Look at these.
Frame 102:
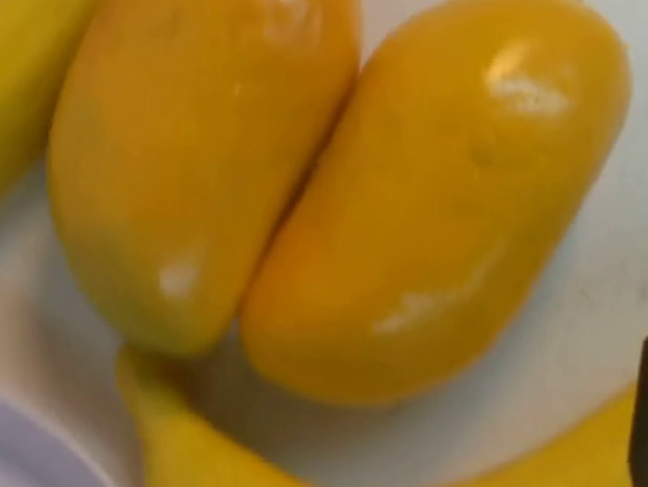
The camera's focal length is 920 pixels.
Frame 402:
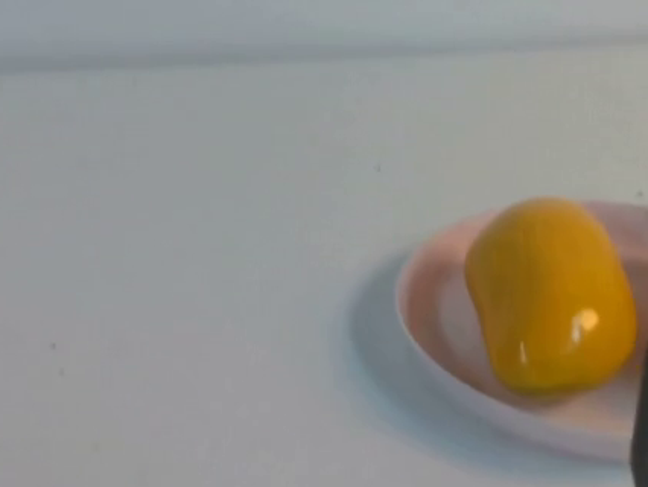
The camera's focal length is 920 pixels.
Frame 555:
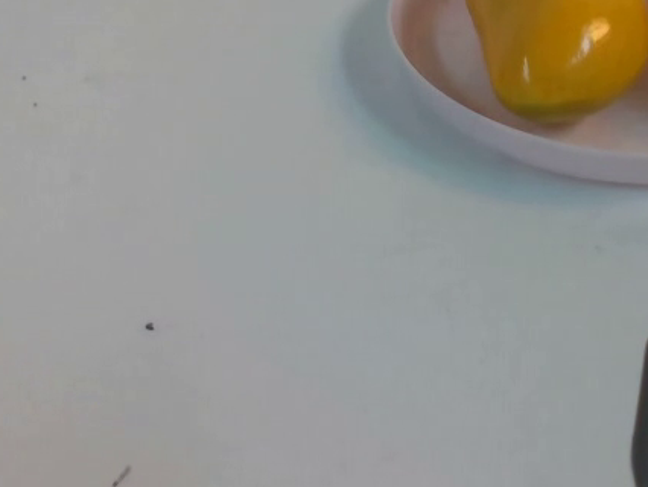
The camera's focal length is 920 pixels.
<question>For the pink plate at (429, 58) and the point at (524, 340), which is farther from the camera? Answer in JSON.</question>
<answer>{"answer": "pink plate at (429, 58)"}</answer>
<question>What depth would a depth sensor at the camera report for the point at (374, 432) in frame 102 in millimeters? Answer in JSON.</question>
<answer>{"answer_mm": 251}</answer>
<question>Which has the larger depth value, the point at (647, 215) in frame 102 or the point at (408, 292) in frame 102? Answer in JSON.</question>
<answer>{"answer": "point at (647, 215) in frame 102"}</answer>
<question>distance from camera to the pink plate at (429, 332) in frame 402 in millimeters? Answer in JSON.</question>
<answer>{"answer_mm": 396}</answer>
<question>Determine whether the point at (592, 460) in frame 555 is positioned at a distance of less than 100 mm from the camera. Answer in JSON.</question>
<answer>{"answer": false}</answer>
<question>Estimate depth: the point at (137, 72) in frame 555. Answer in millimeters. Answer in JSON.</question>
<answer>{"answer_mm": 388}</answer>
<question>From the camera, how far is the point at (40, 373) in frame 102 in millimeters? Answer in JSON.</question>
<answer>{"answer_mm": 259}</answer>
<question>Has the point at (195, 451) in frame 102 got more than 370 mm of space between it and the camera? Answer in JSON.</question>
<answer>{"answer": false}</answer>
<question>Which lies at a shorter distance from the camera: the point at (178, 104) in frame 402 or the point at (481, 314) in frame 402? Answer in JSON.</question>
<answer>{"answer": "point at (481, 314) in frame 402"}</answer>
